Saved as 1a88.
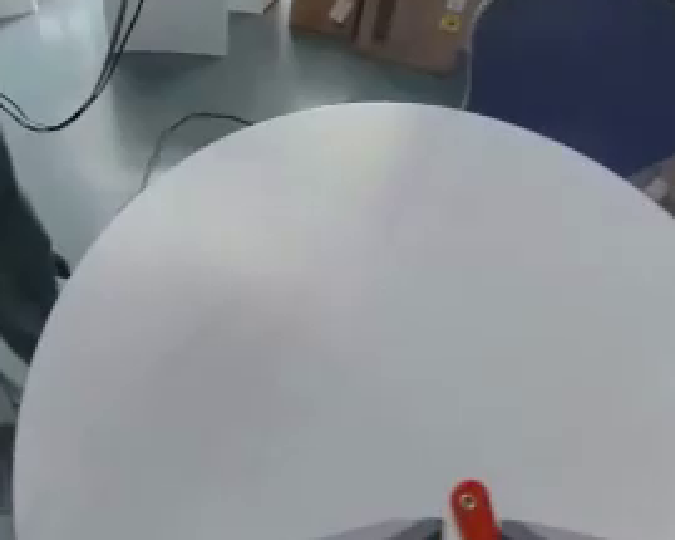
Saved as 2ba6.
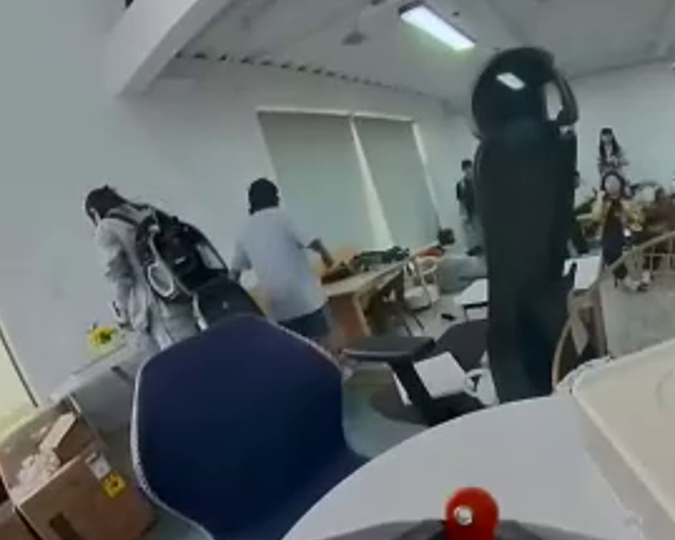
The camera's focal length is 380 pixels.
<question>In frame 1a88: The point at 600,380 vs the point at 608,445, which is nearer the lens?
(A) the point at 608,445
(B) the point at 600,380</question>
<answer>A</answer>
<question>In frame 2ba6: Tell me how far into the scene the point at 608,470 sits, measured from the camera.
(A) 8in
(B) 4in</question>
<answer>A</answer>
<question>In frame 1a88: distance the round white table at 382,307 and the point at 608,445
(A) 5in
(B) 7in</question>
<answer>A</answer>
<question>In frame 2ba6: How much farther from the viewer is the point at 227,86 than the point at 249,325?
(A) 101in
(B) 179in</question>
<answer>A</answer>
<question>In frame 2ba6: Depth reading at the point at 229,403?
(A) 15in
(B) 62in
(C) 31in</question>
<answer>C</answer>
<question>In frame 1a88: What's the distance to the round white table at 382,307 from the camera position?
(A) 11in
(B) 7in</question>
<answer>B</answer>
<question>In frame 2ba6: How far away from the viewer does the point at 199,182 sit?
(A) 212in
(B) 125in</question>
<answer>B</answer>
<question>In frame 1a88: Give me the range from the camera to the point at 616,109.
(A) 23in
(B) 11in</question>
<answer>A</answer>
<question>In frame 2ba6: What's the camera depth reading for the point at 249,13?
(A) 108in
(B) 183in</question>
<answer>A</answer>
